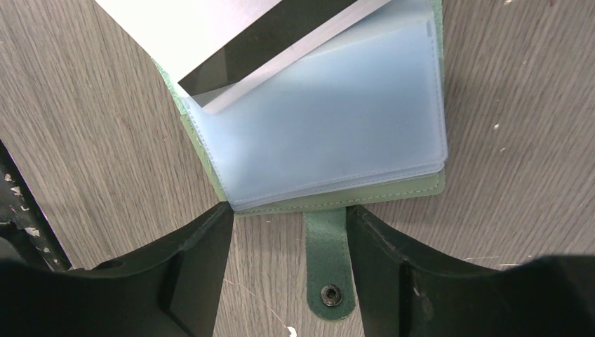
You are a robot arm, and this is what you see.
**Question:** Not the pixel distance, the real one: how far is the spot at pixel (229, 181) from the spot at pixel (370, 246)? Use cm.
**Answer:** 6.6

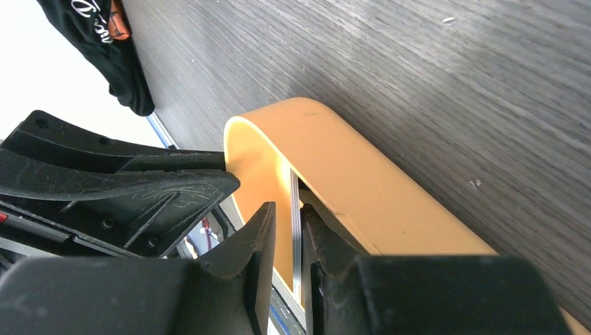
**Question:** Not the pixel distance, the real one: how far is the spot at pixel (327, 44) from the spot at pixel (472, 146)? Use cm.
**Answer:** 7.3

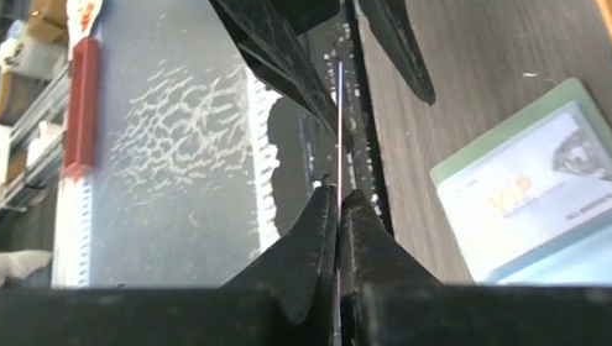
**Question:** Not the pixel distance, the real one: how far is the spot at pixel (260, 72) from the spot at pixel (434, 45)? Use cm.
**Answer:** 13.5

